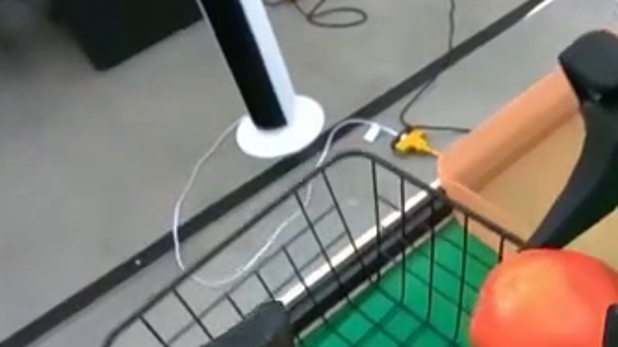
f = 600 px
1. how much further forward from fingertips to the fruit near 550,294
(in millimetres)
That'd be 137 millimetres.
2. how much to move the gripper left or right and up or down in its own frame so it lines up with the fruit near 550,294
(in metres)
It's 0.06 metres right and 0.06 metres down in the gripper's frame.
